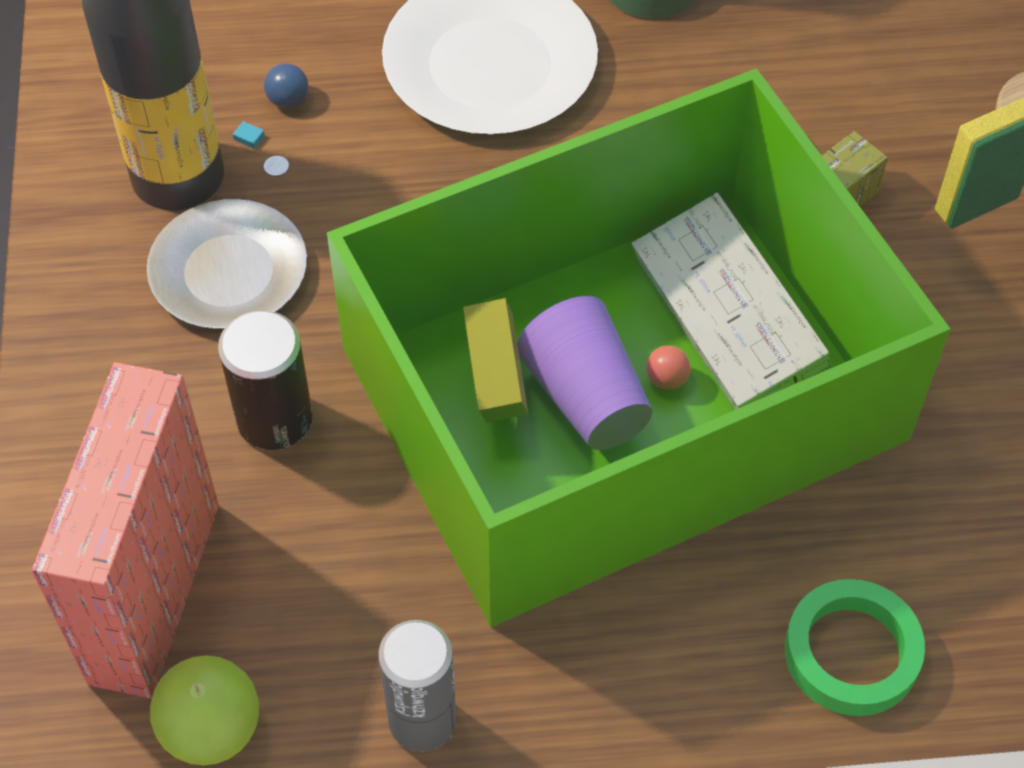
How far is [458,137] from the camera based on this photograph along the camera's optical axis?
1.759 metres

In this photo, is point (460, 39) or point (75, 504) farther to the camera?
point (460, 39)

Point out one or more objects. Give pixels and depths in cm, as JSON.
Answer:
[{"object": "ball", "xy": [286, 85], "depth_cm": 174.4}, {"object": "box", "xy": [129, 531], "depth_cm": 131.4}]

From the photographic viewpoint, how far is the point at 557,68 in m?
1.797

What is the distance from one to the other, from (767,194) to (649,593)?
15.06 inches

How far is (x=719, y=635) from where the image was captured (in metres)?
1.482

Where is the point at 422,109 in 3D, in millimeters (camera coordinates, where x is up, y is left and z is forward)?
(261, 85, 1751)

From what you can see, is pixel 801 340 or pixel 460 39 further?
pixel 460 39

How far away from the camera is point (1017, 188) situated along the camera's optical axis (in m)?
1.605

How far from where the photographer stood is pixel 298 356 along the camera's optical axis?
1489mm

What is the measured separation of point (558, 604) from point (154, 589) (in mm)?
325

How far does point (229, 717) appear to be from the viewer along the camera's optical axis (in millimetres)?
1375

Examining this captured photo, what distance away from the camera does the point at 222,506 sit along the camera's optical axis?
1.545 m

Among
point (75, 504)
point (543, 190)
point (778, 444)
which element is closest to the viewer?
point (75, 504)

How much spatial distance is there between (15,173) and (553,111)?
1.676 feet

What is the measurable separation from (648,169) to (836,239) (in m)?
0.180

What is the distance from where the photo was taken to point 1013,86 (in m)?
1.775

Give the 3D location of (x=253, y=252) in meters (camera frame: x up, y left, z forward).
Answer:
(0.120, 0.236, 1.681)
